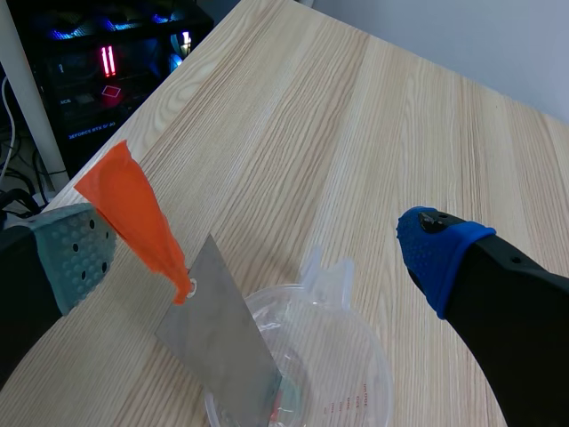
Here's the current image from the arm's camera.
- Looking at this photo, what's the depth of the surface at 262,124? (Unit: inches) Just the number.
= 15.0
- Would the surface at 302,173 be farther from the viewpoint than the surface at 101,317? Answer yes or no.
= yes
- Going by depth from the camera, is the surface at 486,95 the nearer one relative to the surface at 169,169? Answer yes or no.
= no
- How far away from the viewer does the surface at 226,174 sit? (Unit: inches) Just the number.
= 13.0
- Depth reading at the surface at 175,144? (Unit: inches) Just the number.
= 13.2
